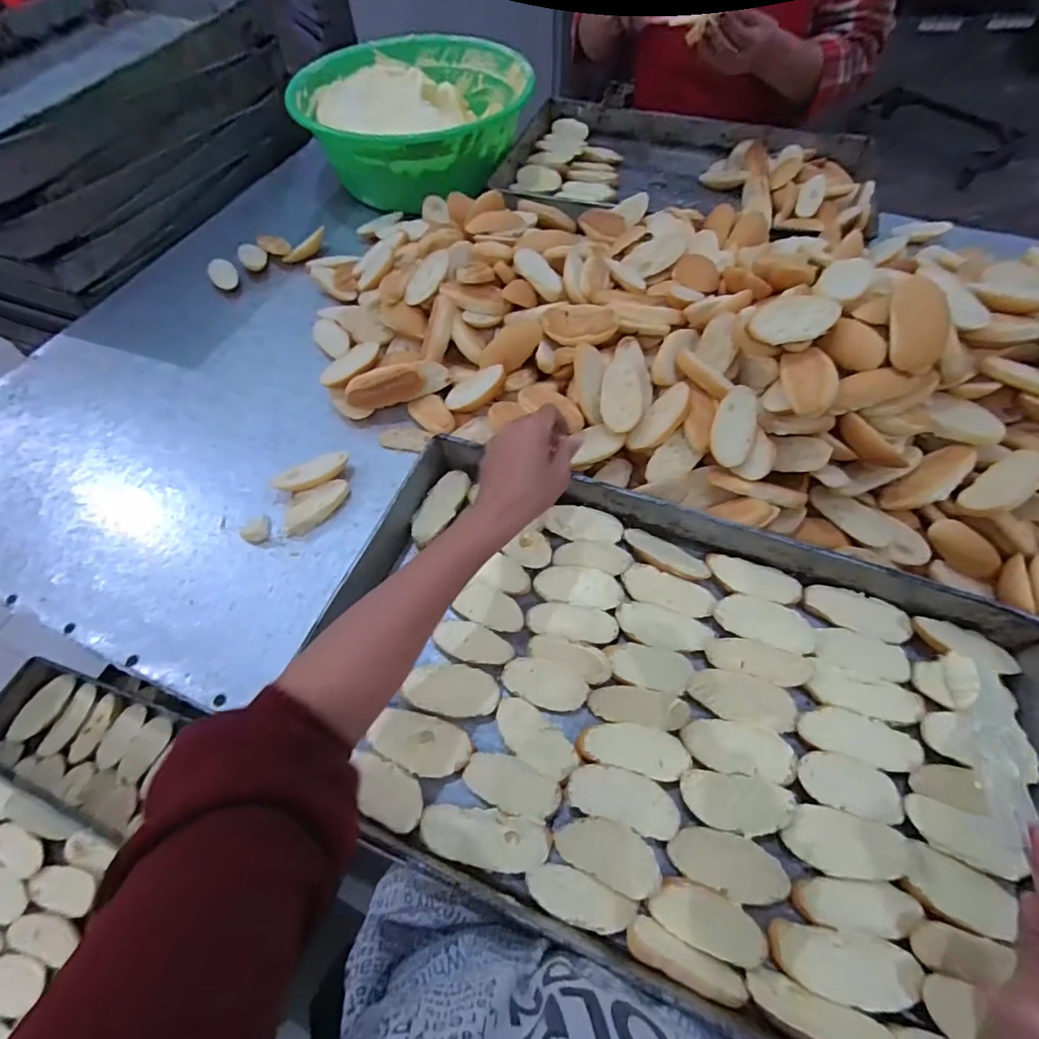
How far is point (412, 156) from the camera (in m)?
0.86
